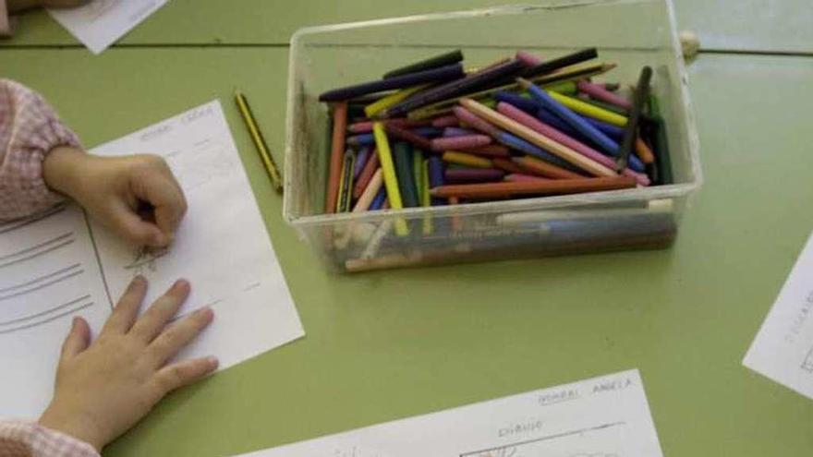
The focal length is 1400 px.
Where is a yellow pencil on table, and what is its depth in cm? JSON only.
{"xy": [259, 141], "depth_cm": 118.9}
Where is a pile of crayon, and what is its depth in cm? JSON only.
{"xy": [491, 134], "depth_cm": 110.7}
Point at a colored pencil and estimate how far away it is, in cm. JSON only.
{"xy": [533, 188], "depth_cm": 107.2}
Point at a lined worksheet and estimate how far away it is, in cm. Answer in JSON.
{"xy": [207, 240], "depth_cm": 115.6}
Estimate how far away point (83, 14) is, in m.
1.291
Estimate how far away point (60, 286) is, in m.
1.149
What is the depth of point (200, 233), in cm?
116.0
